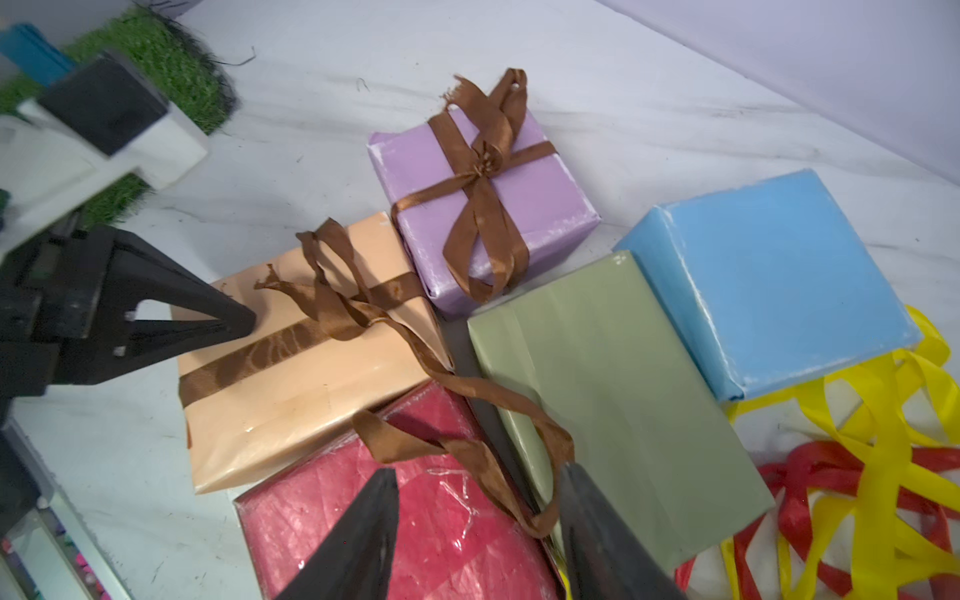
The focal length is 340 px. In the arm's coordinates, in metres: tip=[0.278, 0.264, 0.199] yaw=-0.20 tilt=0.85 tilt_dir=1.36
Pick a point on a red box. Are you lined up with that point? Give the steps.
Red box: at (465, 553)
Going straight down, the gripper lands at: (473, 464)
Offset right in the picture ≈ -0.004 m
Offset up in the picture ≈ -0.041 m
Picture right, in the arm's axes = (cos(yaw), sin(yaw)) = (cos(-0.20), sin(-0.20)) = (0.980, -0.199)
Picture up, in the arm's axes = (-sin(yaw), cos(yaw)) = (0.199, 0.980)
Move = offset right × picture right + offset up × picture up = -0.004 × (0.980, -0.199) + (-0.041) × (0.199, 0.980) = (-0.012, -0.039) m
Target = tip + move = (0.278, 0.264) + (-0.012, -0.039) = (0.266, 0.225) m
Length of the move = √((-0.012)² + (-0.039)²) = 0.041 m
Lined up (within 0.02 m)? 0.041 ≥ 0.02, so no
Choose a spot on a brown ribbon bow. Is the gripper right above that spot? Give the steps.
Brown ribbon bow: at (478, 161)
Going straight down, the gripper lands at: (473, 464)
Offset right in the picture ≈ 0.002 m
Offset up in the picture ≈ 0.191 m
Picture right, in the arm's axes = (cos(yaw), sin(yaw)) = (cos(-0.20), sin(-0.20)) = (0.980, -0.199)
Picture up, in the arm's axes = (-sin(yaw), cos(yaw)) = (0.199, 0.980)
Move = offset right × picture right + offset up × picture up = 0.002 × (0.980, -0.199) + 0.191 × (0.199, 0.980) = (0.040, 0.187) m
Target = tip + move = (0.278, 0.264) + (0.040, 0.187) = (0.318, 0.451) m
Length of the move = √(0.040² + 0.187²) = 0.191 m
Lined up (within 0.02 m)? 0.191 ≥ 0.02, so no
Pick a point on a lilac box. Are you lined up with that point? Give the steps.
Lilac box: at (551, 211)
Going straight down, the gripper lands at: (473, 464)
Offset right in the picture ≈ 0.055 m
Offset up in the picture ≈ 0.155 m
Picture right, in the arm's axes = (cos(yaw), sin(yaw)) = (cos(-0.20), sin(-0.20)) = (0.980, -0.199)
Picture up, in the arm's axes = (-sin(yaw), cos(yaw)) = (0.199, 0.980)
Move = offset right × picture right + offset up × picture up = 0.055 × (0.980, -0.199) + 0.155 × (0.199, 0.980) = (0.085, 0.141) m
Target = tip + move = (0.278, 0.264) + (0.085, 0.141) = (0.363, 0.405) m
Length of the move = √(0.085² + 0.141²) = 0.165 m
Lined up (within 0.02 m)? 0.165 ≥ 0.02, so no
